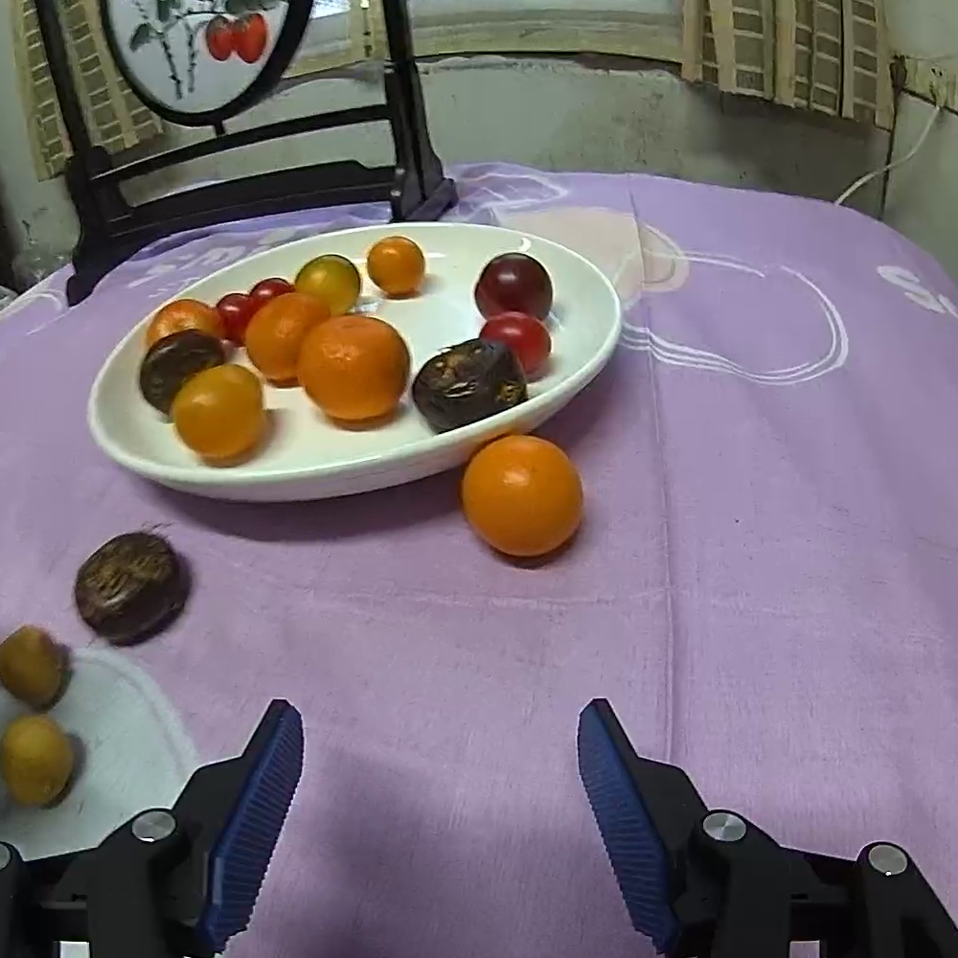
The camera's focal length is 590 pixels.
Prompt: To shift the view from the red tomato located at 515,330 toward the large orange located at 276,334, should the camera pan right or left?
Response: Left

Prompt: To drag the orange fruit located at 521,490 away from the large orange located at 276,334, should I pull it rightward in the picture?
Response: Yes

